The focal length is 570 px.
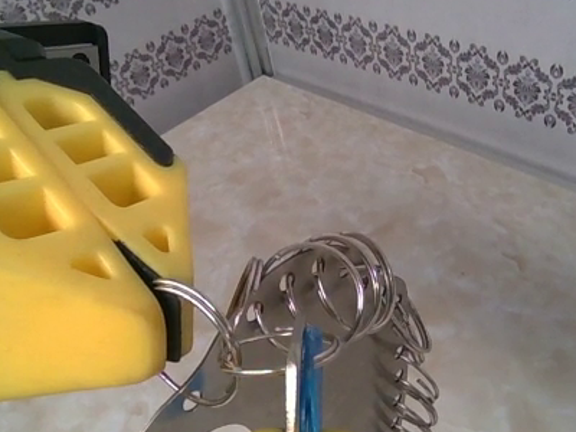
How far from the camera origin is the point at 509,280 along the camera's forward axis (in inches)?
19.38

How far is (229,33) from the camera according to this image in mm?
885

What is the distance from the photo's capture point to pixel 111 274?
0.092 meters

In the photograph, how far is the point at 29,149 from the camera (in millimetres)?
104

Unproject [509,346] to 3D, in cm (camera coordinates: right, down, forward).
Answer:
(17.6, 10.4, 44.2)

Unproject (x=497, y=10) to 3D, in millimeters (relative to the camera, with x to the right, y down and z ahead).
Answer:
(208, -203, 566)

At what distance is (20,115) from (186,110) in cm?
78.9

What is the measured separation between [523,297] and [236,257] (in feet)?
0.912

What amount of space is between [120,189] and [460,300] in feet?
1.393

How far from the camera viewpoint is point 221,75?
90.4 cm

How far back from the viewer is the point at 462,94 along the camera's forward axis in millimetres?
654

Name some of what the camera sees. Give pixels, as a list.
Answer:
- keyring (346,308)
- key (310,395)

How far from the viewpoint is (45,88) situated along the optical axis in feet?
0.392

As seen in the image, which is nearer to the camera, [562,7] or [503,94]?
[562,7]

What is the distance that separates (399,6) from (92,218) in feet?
2.065

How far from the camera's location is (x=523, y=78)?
22.92 inches

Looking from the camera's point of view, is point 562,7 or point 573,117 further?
point 573,117

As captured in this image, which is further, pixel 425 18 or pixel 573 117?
pixel 425 18
